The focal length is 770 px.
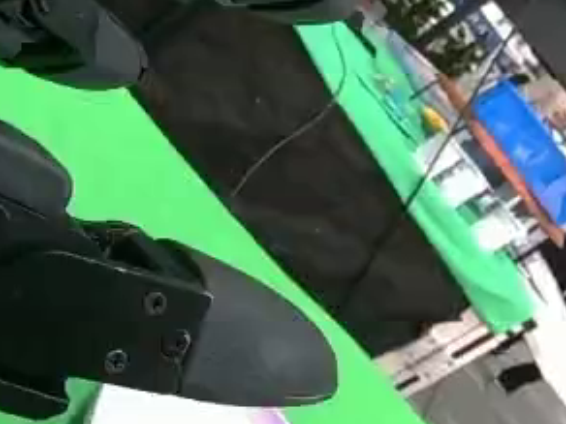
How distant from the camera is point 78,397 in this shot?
333mm

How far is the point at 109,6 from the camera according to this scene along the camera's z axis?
97.2 centimetres

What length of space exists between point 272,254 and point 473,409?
8.692 feet

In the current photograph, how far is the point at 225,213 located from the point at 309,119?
0.46m

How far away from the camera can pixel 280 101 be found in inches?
40.34

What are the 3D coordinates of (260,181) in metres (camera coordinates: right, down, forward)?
(-0.033, -0.045, 1.073)

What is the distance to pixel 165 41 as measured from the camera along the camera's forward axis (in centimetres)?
98.9

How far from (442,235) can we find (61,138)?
2.461ft

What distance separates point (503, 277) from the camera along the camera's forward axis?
1130mm

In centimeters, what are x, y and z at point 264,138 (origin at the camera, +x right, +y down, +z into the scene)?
(-2.7, -10.2, 104.6)

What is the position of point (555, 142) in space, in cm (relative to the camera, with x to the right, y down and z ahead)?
(40.6, -10.8, 118.2)

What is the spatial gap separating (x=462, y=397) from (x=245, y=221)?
2.64 metres

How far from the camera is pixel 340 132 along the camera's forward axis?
41.16 inches

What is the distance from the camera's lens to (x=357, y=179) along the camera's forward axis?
1.07 m

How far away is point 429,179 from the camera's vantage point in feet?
3.65

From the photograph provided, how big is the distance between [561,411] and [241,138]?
0.68 meters

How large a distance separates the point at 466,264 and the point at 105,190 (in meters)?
0.76

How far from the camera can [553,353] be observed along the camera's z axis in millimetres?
1370
